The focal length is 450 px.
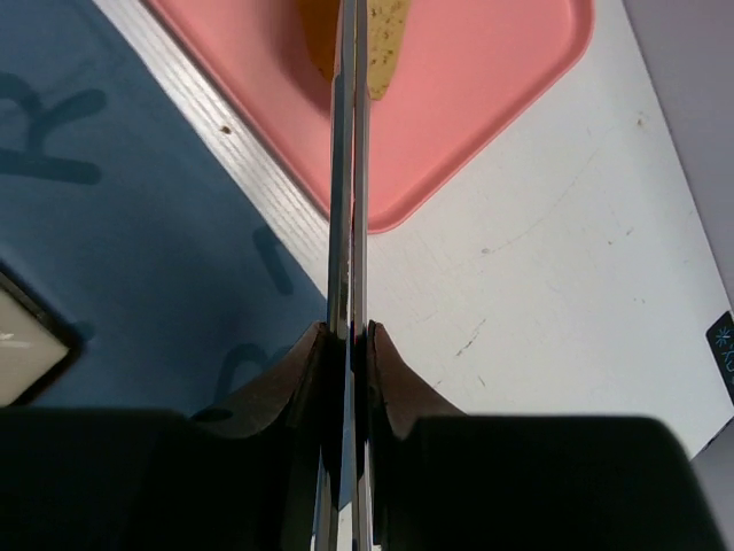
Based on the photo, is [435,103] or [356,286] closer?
[356,286]

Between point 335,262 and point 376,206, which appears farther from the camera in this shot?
point 376,206

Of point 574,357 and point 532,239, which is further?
point 574,357

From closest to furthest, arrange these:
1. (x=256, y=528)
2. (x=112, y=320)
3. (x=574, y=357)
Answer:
1. (x=256, y=528)
2. (x=112, y=320)
3. (x=574, y=357)

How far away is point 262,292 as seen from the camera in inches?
10.15

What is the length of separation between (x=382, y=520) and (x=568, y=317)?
1.037ft

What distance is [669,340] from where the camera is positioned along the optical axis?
1.288ft

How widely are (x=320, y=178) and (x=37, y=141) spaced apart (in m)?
0.137

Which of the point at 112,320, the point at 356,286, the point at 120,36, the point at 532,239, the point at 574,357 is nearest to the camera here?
the point at 356,286

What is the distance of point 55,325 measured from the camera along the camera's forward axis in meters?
0.218

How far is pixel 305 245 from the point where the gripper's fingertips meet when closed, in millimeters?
126

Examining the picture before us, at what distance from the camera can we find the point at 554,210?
0.321m

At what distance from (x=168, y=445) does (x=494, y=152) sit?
0.294 metres

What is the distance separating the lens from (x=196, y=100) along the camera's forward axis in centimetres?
23.0

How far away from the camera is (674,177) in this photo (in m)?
0.354

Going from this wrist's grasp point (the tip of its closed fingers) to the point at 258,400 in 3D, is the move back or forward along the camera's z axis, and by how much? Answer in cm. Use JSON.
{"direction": "back", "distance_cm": 6.6}

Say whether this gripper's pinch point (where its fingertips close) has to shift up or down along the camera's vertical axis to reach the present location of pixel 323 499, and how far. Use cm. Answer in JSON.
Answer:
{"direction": "down", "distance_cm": 3.7}

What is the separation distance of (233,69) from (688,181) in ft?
1.173

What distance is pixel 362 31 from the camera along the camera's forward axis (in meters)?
0.128

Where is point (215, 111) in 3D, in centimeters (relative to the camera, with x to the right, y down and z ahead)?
(-8.0, -8.9, 23.4)

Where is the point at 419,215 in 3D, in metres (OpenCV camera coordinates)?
(0.033, -0.043, 0.285)

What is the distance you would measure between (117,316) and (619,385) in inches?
15.17

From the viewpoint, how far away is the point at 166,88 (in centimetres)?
22.4

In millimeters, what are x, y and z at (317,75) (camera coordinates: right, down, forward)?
(-27, -113, 244)

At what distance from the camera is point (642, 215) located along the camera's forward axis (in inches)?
13.81

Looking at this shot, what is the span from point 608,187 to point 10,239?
37.6cm

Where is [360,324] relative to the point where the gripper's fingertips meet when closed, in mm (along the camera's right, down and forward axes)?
(4, -5, -24)
